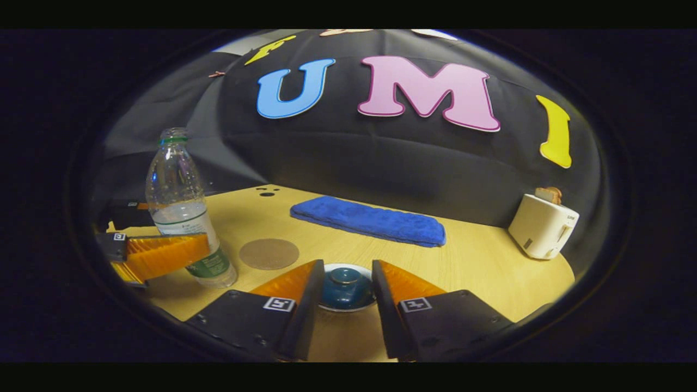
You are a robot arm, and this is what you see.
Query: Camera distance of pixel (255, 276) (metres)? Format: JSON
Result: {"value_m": 0.169}
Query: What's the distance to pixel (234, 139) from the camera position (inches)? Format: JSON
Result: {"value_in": 21.5}
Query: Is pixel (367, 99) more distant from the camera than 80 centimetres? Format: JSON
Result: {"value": false}
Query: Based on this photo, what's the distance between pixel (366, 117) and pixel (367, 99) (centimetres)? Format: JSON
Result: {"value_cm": 6.6}
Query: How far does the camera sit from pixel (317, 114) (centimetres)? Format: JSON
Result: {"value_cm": 42.3}
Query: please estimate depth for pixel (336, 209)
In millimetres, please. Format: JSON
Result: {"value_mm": 392}
